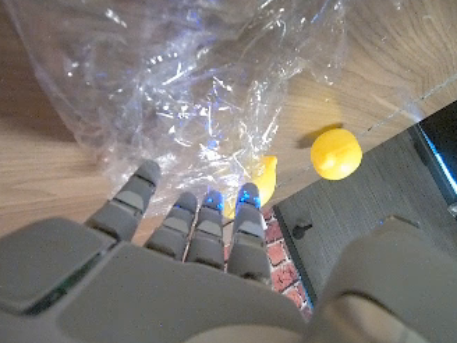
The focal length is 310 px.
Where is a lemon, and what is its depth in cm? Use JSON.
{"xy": [336, 152], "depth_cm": 36.3}
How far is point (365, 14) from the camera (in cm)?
18.7
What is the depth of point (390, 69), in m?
0.29
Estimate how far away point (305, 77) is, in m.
0.23
